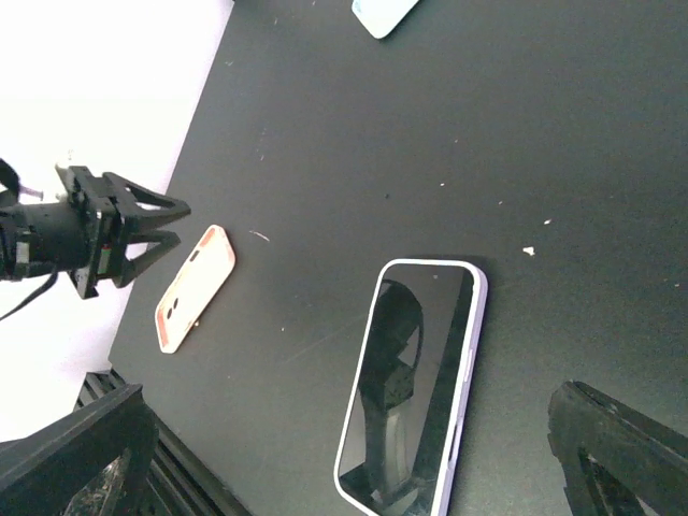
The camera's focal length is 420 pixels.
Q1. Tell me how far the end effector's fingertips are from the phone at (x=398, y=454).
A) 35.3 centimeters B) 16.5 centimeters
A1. B)

